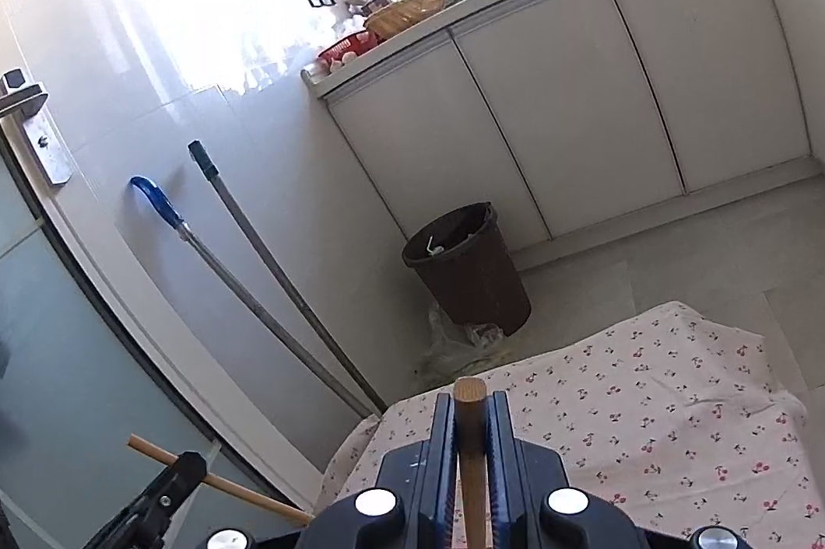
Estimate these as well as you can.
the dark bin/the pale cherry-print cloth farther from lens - the dark bin
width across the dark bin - 8.5 inches
